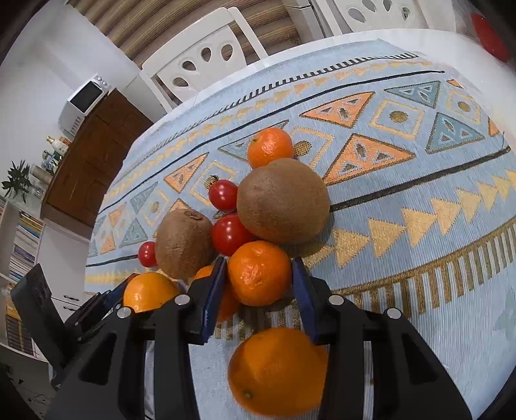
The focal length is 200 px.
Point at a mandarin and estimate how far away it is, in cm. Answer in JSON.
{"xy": [260, 273], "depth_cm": 10.8}
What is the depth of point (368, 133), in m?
0.142
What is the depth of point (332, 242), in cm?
12.9
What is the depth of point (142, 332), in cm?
6.1
